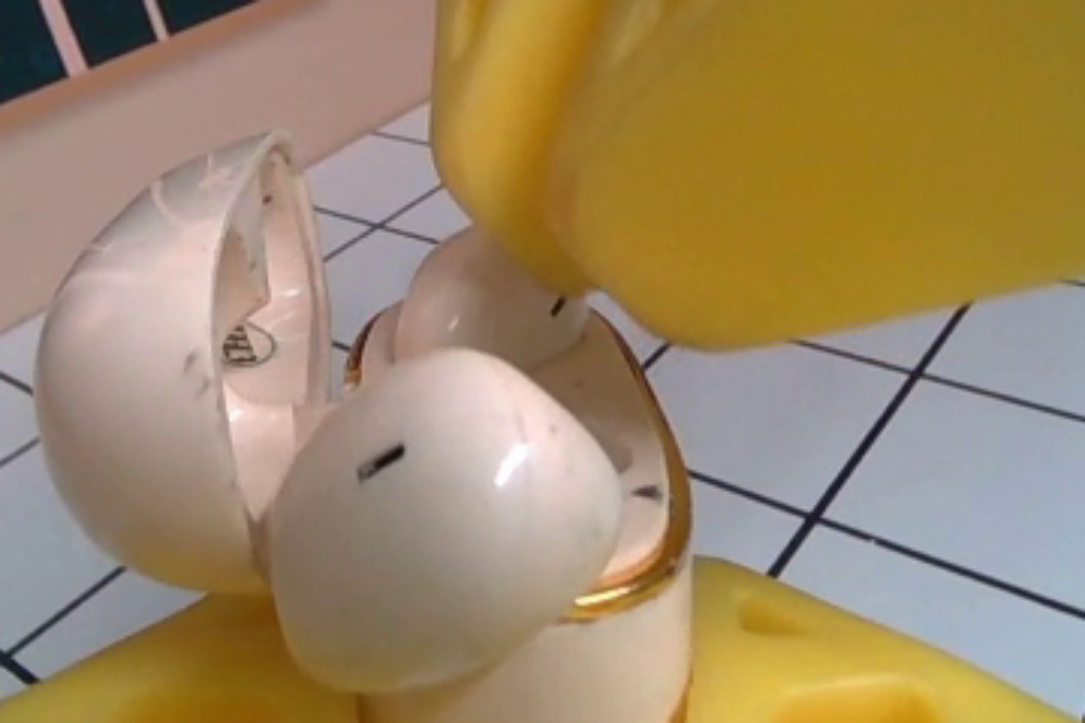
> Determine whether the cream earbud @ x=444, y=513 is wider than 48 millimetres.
No.
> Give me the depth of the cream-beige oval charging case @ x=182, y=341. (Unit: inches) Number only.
3.0
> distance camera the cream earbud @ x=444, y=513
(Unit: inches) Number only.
2.5
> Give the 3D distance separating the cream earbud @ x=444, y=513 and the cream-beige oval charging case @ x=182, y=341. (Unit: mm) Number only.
22
